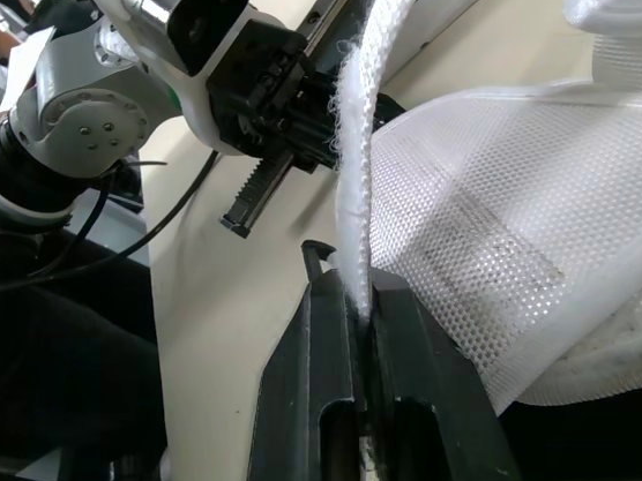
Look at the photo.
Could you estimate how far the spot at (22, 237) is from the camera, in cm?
I'd estimate 27.1 cm.

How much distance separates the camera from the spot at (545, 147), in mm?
100 mm.

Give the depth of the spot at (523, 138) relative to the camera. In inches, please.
Its depth is about 4.1 in.

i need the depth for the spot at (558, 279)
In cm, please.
Somewhere near 7.9 cm.

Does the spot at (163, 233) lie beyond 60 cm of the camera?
No

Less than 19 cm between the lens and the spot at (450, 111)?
Yes

